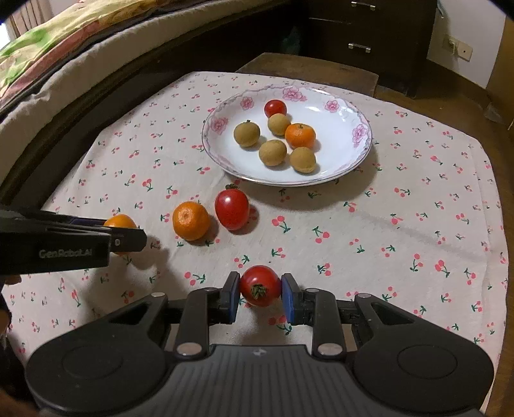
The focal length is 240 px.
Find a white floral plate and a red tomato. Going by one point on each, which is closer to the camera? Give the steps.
White floral plate: pixel (353, 157), depth ≈ 21.8 cm
Red tomato: pixel (259, 285), depth ≈ 13.4 cm
Depths: 13.4 < 21.8
Closer: red tomato
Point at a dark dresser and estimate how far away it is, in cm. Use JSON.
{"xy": [359, 32], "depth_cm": 66.1}
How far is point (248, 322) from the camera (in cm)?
17.5
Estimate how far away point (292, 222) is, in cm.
21.7
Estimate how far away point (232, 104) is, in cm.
28.1
